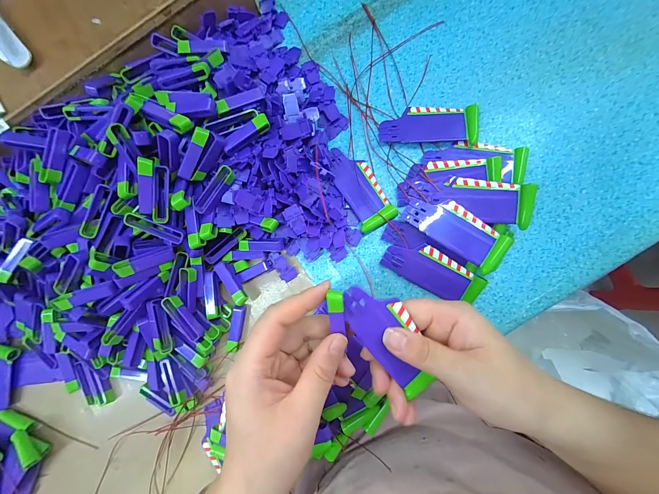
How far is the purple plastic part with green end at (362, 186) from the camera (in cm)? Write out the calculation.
Edges: (332, 148), (377, 228)
Physical span: about 8.9 cm
Span in pixels = sqrt((377 - 332)^2 + (228 - 148)^2) = 92 px
Focal length: about 280 px
Distance from the camera = focal length * physical span / span in pixels = 280 * 8.9 / 92 = 27.1 cm
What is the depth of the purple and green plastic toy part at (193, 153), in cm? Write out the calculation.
Edges: (203, 128), (183, 179)
Physical span: about 4.6 cm
Span in pixels = sqrt((203 - 183)^2 + (179 - 128)^2) = 55 px
Distance from the camera = focal length * physical span / span in pixels = 280 * 4.6 / 55 = 23.4 cm
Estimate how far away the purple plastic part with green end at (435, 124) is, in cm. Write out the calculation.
Edges: (379, 125), (478, 124)
Physical span: about 9.4 cm
Span in pixels = sqrt((478 - 379)^2 + (125 - 124)^2) = 99 px
Distance from the camera = focal length * physical span / span in pixels = 280 * 9.4 / 99 = 26.6 cm
